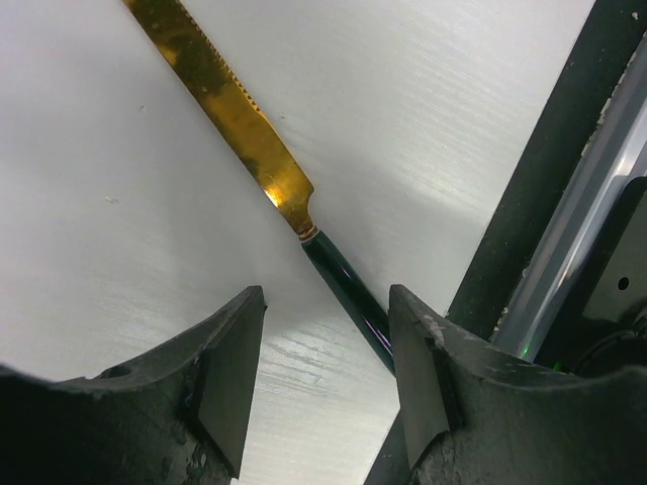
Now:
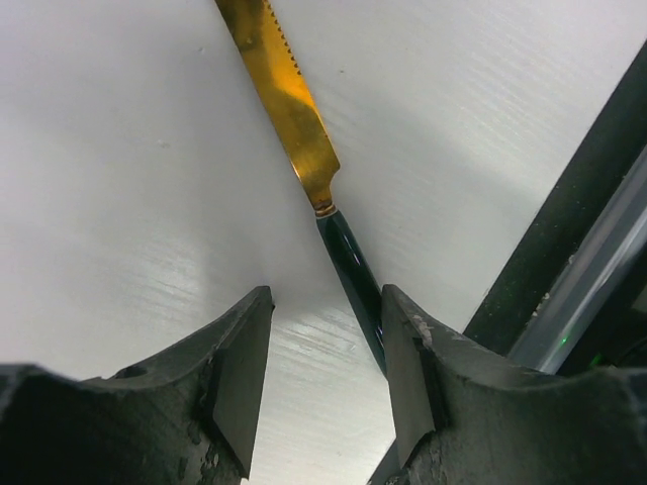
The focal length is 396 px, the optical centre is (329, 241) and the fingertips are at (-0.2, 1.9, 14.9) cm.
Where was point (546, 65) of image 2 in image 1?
[475, 97]
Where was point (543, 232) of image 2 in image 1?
[494, 250]
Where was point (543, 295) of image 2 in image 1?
[502, 310]
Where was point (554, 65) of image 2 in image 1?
[482, 96]
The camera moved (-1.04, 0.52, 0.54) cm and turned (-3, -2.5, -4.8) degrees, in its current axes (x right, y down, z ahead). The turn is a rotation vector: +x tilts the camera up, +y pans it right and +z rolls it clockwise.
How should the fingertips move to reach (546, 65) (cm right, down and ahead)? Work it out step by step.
Same point in image 1: (475, 97)
Lens distortion: small
With the camera's turn undone = (475, 97) rotated by (3, 2.5, 4.8) degrees = (511, 84)
Parallax in x = 511 - 546 = -35 px
Pixels from centre = 511 - 329 = 182 px
Depth = (focal length * move right - pixels from centre * move ahead) / parallax = (396 * (-1.04) - 182 * 0.54) / (-35) = (-411.84 - 98.28) / (-35) = -510.12 / (-35) = 14.6 cm
Right of the camera = (x - centre x) * depth / focal length = (546 - 329) * 14.6 / 396 = 8.0 cm
Down from the camera = (y - centre y) * depth / focal length = (65 - 241) * 14.6 / 396 = -6.5 cm
From the fingertips = (right, down, depth) - fingertips = (8.0, -6.5, 14.6) - (-0.2, 1.9, 14.9) = (8.2, -8.4, -0.3) cm
Between the fingers? no
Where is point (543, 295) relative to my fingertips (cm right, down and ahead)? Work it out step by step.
Same point in image 1: (502, 310)
Lens distortion: small
With the camera's turn undone = (502, 310) rotated by (3, 2.5, 4.8) degrees = (516, 305)
Parallax in x = 516 - 543 = -27 px
Pixels from centre = 516 - 329 = 187 px
Depth = (focal length * move right - pixels from centre * move ahead) / parallax = (396 * (-1.04) - 187 * 0.54) / (-27) = (-411.84 - 100.98) / (-27) = -512.82 / (-27) = 19.0 cm
Right of the camera = (x - centre x) * depth / focal length = (543 - 329) * 19.0 / 396 = 10.3 cm
Down from the camera = (y - centre y) * depth / focal length = (295 - 241) * 19.0 / 396 = 2.6 cm
From the fingertips = (right, down, depth) - fingertips = (10.3, 2.6, 19.0) - (-0.2, 1.9, 14.9) = (10.5, 0.7, 4.1) cm
Between the fingers? no
